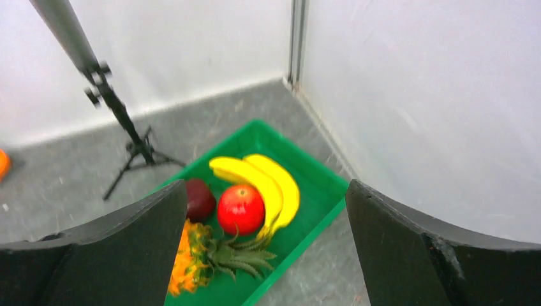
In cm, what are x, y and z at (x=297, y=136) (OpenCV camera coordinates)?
(6.2, -3.8, 60.3)

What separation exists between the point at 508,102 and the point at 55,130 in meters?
0.805

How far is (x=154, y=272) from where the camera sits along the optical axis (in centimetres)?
10.5

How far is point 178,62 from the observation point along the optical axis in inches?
24.45

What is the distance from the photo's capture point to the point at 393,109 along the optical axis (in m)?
0.427

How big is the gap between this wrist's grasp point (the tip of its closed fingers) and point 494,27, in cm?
28.0

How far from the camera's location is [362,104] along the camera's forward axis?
504mm

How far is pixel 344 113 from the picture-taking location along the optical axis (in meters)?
0.577

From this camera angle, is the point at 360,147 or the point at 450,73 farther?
the point at 360,147

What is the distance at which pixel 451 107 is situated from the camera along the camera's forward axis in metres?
0.329

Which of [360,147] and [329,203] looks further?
[360,147]

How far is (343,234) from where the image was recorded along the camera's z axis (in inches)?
18.54

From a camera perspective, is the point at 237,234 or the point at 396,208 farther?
the point at 237,234

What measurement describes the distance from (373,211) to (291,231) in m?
0.379

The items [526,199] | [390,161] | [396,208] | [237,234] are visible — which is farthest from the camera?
[390,161]

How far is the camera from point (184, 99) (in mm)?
684

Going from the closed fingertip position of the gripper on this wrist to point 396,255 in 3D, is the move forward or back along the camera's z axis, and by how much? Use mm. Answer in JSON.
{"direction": "back", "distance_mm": 59}

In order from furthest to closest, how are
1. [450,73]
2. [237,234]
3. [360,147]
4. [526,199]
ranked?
[360,147]
[237,234]
[450,73]
[526,199]

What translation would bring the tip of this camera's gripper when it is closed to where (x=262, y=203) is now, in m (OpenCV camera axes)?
(-0.009, 0.063, 0.292)

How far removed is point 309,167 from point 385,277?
405mm

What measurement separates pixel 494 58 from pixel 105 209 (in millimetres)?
612

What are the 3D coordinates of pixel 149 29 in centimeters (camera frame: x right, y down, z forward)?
(-23.8, -24.9, 54.6)

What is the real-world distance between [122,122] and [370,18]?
0.428 m

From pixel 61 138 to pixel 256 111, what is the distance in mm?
445

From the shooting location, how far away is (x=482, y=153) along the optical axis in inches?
12.18

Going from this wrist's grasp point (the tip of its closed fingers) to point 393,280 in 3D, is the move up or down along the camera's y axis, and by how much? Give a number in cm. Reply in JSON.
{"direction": "down", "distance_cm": 2.6}

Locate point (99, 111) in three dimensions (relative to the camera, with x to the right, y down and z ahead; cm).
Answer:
(-39.4, -9.8, 63.4)
